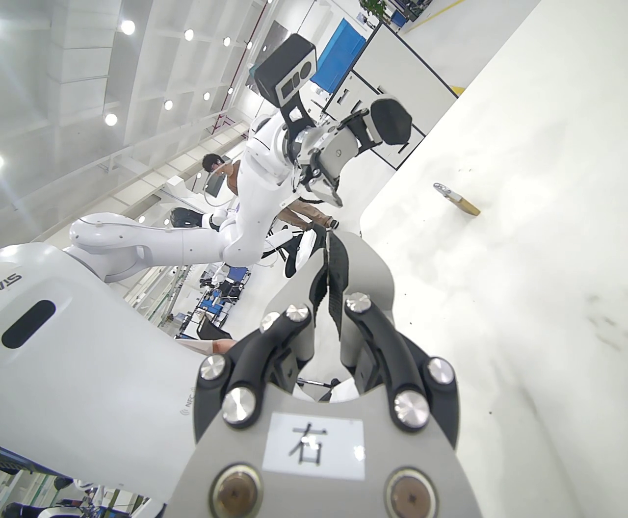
How far away from the viewer does the point at (171,120) sit? No need to be exact.
about 15 feet
Okay, the point at (90,134) versus the point at (131,176): which one's closer to the camera?
the point at (90,134)
camera to the point at (536,45) longer than camera to the point at (150,122)? Write 1 for yes and 0 for no.
0
What is the distance between the camera and the point at (475,12)? No need to be exact.
about 8 feet
